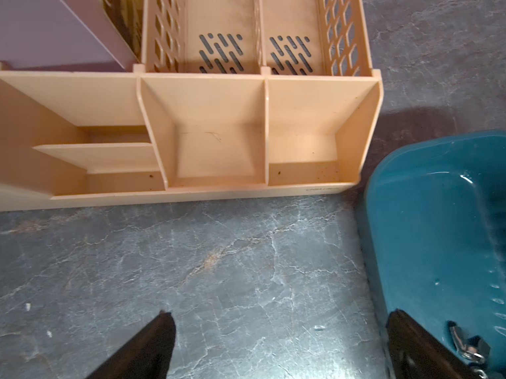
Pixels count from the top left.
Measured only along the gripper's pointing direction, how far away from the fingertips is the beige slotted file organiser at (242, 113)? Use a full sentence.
The forward offset of the beige slotted file organiser at (242, 113) from the gripper's fingertips along the tool axis is 5.2 in.
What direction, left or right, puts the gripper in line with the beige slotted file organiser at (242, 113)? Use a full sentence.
Aligning the TCP with the beige slotted file organiser at (242, 113) requires a shift to the left.
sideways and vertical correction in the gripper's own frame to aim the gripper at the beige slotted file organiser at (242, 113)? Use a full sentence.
The sideways and vertical offset from the gripper's axis to the beige slotted file organiser at (242, 113) is 1.3 in left and 2.4 in up.
